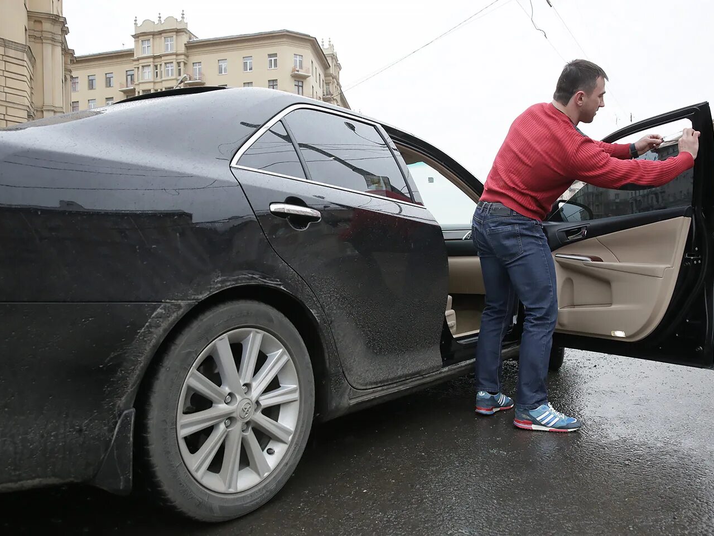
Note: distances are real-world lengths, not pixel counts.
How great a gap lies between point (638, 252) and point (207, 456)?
8.01ft

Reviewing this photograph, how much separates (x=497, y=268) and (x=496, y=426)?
81 centimetres

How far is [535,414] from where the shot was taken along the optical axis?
2.85 meters

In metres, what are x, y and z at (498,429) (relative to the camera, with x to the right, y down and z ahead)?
(0.70, 0.80, 2.84)

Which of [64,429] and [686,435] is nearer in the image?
[64,429]

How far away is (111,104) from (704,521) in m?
2.50

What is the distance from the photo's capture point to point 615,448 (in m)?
2.59

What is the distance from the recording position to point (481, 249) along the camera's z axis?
3068 millimetres

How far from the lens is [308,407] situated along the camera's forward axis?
2003 millimetres

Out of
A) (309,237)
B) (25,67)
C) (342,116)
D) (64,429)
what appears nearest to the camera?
(64,429)

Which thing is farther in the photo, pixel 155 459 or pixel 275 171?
pixel 275 171

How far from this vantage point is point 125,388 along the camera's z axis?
4.98ft

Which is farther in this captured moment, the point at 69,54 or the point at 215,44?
the point at 215,44

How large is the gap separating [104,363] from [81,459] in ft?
0.83

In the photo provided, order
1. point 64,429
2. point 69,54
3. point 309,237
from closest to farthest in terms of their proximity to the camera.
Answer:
point 64,429, point 309,237, point 69,54

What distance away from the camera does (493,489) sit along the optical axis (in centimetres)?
214

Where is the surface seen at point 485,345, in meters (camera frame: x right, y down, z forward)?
(0.68, 0.41, 3.05)

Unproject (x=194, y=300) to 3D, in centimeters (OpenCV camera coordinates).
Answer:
(-46, 9, 164)

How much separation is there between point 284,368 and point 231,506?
1.48 ft

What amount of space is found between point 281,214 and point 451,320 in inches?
66.4

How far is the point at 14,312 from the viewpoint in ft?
4.32

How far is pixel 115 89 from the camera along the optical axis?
205 ft

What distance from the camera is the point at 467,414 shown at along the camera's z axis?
309cm
